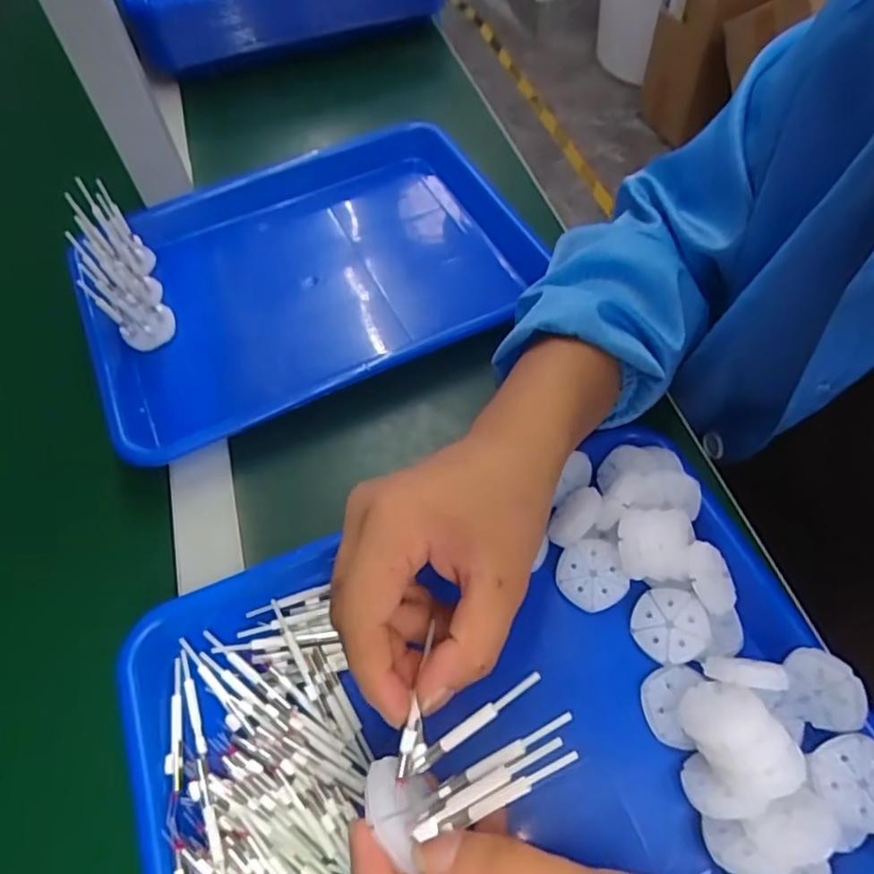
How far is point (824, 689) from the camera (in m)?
0.291
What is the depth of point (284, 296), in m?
0.468
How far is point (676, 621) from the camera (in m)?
0.322
